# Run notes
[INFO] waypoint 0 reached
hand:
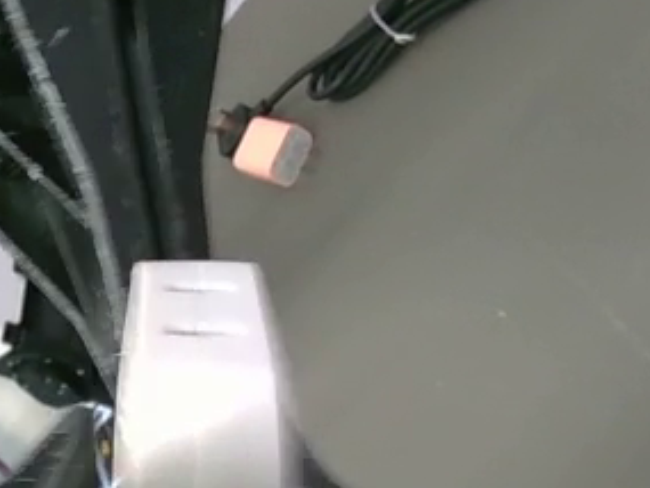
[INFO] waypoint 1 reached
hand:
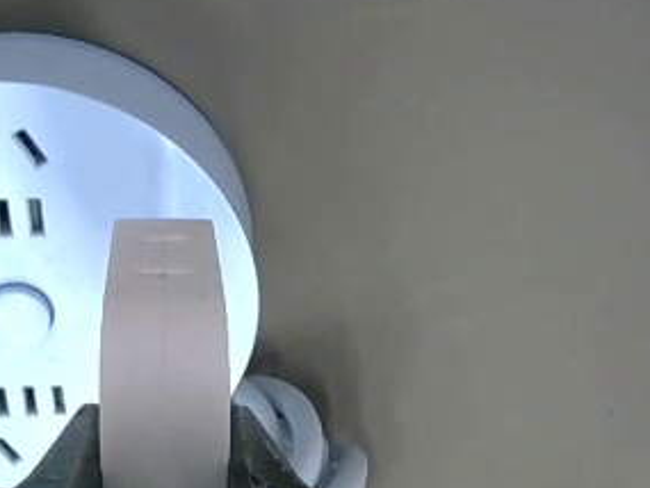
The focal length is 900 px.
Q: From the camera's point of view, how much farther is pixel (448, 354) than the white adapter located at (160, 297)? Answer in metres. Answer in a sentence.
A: The front-to-back separation from the white adapter located at (160, 297) back to pixel (448, 354) is 0.121 m.
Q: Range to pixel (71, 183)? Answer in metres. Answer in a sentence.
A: The depth at pixel (71, 183) is 0.166 m.
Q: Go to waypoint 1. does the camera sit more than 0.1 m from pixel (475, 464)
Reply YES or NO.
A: YES
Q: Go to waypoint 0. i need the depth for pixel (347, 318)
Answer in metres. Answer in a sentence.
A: Pixel (347, 318) lies at roughly 0.569 m from the camera.
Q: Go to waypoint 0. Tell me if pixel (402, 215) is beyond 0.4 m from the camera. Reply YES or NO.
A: YES
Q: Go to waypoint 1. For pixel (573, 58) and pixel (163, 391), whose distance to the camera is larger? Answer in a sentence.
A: Between pixel (573, 58) and pixel (163, 391), the one lying at greater depth is pixel (573, 58).
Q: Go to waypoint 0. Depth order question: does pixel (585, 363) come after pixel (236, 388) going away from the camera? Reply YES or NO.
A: YES
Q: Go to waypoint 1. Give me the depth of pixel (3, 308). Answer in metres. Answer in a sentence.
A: Pixel (3, 308) appears at a camera distance of 0.175 m.
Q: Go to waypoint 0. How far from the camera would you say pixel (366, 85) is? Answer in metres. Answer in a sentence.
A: The image puts pixel (366, 85) at a depth of 0.634 m.
